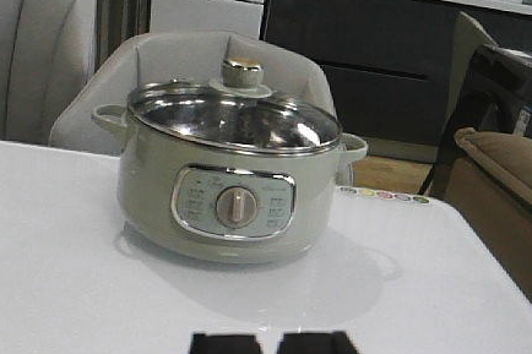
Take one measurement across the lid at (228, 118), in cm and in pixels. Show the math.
Real span: about 22.7 cm
Edges: (129, 108), (340, 131)
Apparent span = sqrt((340 - 129)^2 + (131 - 108)^2) = 212 px
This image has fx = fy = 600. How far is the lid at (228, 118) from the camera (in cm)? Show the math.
Depth = focal length * real span / apparent span = 600 * 22.7 / 212 = 64.2 cm
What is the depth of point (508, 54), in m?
2.016
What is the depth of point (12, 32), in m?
1.430
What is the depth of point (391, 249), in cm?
74.9
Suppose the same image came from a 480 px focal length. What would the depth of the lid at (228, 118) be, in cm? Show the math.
Depth = focal length * real span / apparent span = 480 * 22.7 / 212 = 51.4 cm
